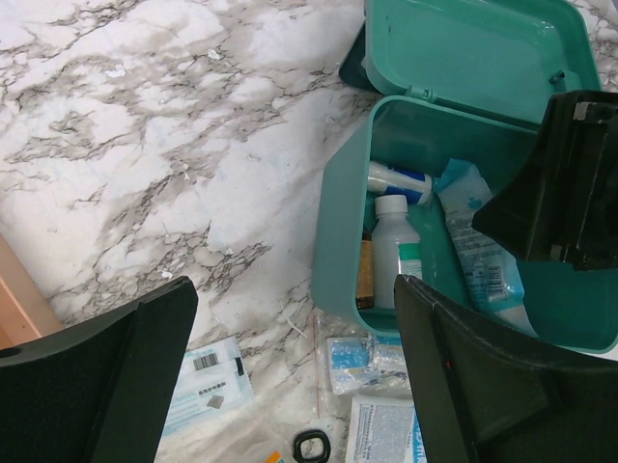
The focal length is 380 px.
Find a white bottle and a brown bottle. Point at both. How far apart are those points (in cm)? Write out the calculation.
White bottle: pixel (396, 238), depth ≈ 33.0 cm
Brown bottle: pixel (363, 301), depth ≈ 31.5 cm
Gap in the image plane ≈ 6.0 cm
Depth gap = 33.0 − 31.5 = 1.5 cm
Straight-line distance = √(gap in the image plane² + depth gap²) = √(6.0² + 1.5²) = 6.2 cm
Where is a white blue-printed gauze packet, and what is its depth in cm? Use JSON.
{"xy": [213, 386], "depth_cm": 31.6}
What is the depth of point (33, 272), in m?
0.293
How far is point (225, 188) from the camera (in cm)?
33.8
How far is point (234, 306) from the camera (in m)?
0.329
